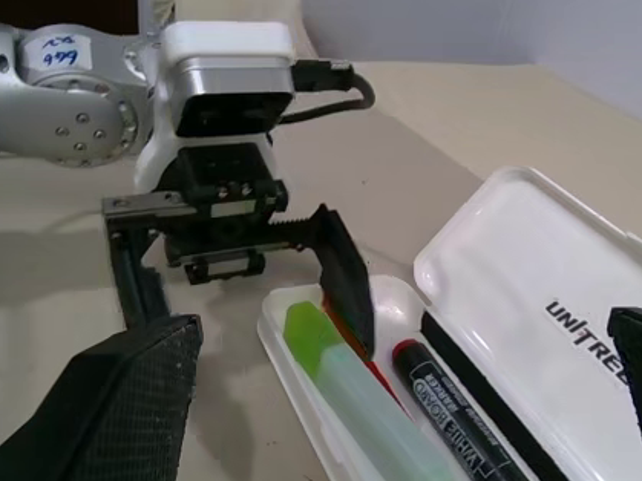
The surface at column 216, row 314 to the black red-ended marker at column 475, row 464, how far (meters)? Write "skip" for anything that's not in the picture.
0.161

i need the depth for the surface at column 198, row 167
Give it in meters.
0.254

please estimate depth for the surface at column 218, row 340
Give it in meters.
0.323

